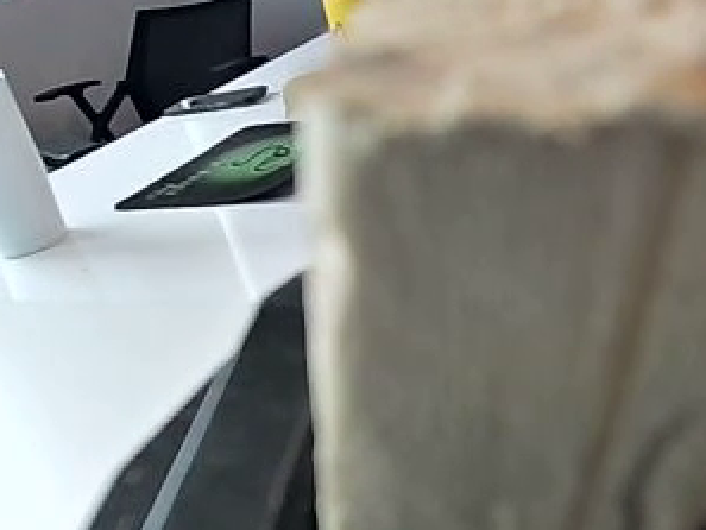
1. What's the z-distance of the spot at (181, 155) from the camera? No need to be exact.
33 inches.
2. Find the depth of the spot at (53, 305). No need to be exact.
23 inches.
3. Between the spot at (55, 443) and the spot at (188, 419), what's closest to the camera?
The spot at (188, 419).
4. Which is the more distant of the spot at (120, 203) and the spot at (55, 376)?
The spot at (120, 203).
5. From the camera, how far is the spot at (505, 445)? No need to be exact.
2 inches.
